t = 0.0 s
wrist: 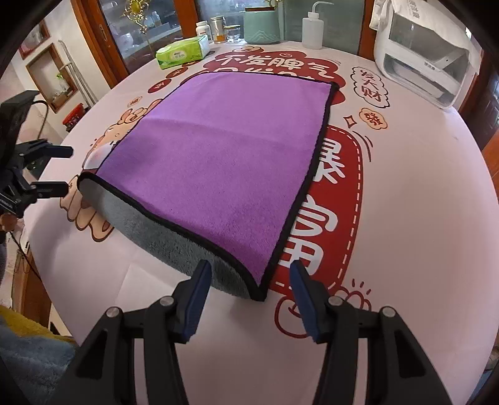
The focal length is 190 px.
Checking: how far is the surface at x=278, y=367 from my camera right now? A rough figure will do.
Roughly 117 millimeters.
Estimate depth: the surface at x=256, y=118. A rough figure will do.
Roughly 227 millimeters.
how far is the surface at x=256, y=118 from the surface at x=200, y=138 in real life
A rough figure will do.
Roughly 77 millimeters.
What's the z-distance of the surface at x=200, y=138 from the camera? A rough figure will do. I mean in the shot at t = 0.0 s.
Roughly 221 millimeters.
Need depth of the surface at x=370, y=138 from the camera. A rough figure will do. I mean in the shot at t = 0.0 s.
Roughly 206 millimeters.
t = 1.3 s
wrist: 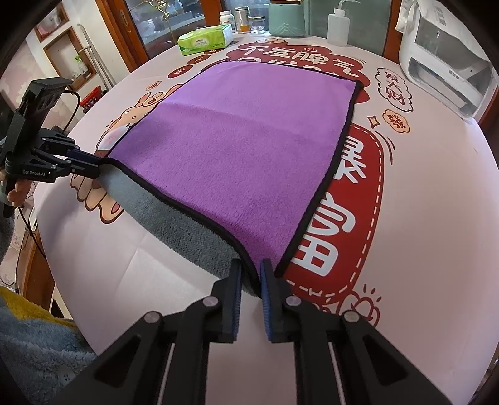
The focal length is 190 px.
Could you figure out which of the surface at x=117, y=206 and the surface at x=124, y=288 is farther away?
The surface at x=117, y=206.
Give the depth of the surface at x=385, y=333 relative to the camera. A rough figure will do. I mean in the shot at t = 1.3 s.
Roughly 109 millimeters.
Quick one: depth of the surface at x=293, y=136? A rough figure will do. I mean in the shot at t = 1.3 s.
Roughly 193 millimeters.
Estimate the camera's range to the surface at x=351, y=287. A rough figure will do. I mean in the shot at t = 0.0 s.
Roughly 138 millimeters.
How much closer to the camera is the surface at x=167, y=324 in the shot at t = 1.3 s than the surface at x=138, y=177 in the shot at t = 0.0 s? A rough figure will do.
144 millimeters.
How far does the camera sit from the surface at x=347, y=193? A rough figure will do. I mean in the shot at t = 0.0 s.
Roughly 175 millimeters.
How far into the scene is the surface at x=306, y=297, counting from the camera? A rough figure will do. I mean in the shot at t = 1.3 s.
Roughly 134 millimeters.
